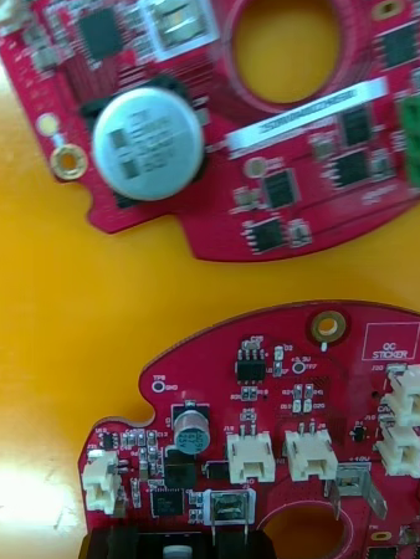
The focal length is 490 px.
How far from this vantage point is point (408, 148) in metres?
0.091

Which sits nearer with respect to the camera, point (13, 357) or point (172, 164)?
point (172, 164)

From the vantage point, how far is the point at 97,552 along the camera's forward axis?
0.294 feet

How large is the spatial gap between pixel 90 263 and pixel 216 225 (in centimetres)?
2.6

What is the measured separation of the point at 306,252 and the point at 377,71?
33 millimetres

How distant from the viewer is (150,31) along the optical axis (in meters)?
0.081

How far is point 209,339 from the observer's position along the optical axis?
8.9 centimetres

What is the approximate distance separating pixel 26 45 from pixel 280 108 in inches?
1.71

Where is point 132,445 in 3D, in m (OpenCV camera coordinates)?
(-0.015, 0.033, 0.094)

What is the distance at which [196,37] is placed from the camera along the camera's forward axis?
8.2cm

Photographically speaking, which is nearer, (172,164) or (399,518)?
(172,164)

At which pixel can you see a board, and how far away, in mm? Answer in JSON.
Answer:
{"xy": [293, 426], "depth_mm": 95}

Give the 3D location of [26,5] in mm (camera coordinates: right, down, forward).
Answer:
(-29, -43, 77)

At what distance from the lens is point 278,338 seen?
0.292 ft

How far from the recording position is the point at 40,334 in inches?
3.92

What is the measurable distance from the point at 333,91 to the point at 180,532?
0.091 m

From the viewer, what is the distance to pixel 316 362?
0.091 metres
